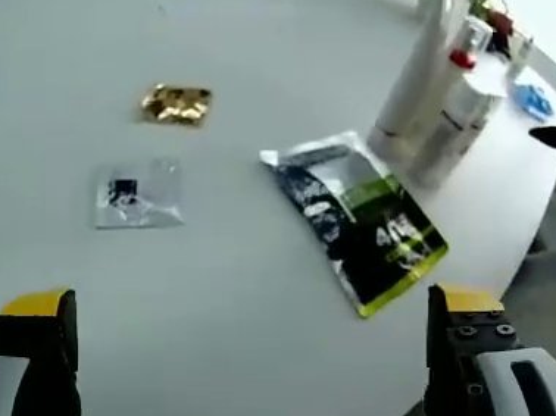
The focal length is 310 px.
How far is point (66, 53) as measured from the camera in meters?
0.292

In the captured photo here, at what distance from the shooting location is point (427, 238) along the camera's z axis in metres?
0.256

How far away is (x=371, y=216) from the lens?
25.4 centimetres

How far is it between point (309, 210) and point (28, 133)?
10.36 inches

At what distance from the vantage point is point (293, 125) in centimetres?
30.5

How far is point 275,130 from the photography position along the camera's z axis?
29.4 centimetres

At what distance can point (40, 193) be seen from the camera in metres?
0.188

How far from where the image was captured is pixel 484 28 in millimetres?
212

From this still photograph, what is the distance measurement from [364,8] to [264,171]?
71.5 centimetres

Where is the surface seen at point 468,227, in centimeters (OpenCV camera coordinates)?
(20.0, 2.7, 28.4)

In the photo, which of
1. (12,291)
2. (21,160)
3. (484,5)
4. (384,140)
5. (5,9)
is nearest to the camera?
(12,291)

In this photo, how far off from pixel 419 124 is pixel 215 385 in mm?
276

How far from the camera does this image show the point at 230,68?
344 mm

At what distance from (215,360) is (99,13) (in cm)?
51.7

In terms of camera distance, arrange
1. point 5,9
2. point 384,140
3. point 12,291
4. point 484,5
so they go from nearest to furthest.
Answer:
point 12,291
point 384,140
point 5,9
point 484,5

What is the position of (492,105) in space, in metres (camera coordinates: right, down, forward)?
(0.204, -0.084, 0.230)

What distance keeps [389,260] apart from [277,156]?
13.0cm

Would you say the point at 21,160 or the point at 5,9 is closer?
the point at 21,160

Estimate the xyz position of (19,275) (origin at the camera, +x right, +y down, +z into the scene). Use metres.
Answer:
(-0.167, 0.054, 0.151)

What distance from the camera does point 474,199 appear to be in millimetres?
314

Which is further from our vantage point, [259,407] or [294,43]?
[294,43]

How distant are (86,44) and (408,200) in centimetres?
43.0

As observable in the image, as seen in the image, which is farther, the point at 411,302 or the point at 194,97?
the point at 194,97
